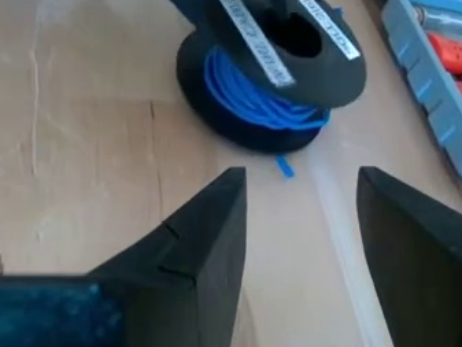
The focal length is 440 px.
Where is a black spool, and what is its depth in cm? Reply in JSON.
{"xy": [272, 55], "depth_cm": 15.1}
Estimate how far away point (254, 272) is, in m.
0.142
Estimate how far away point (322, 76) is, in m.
0.159
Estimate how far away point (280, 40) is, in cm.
16.7
